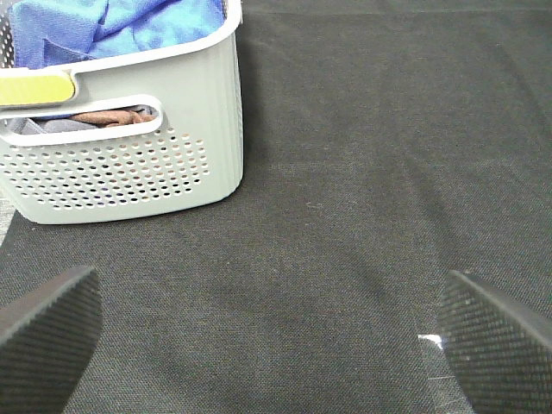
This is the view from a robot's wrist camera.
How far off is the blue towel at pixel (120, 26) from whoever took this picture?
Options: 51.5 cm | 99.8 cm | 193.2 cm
51.5 cm
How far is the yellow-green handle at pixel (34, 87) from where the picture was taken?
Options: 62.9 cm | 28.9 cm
28.9 cm
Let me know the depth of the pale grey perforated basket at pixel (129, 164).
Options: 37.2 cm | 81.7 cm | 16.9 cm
37.2 cm
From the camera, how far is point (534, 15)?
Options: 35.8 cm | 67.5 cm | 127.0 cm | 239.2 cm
67.5 cm
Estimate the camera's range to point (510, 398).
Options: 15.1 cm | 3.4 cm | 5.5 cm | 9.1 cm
9.1 cm
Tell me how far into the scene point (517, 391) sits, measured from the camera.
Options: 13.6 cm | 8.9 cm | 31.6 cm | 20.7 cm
8.9 cm
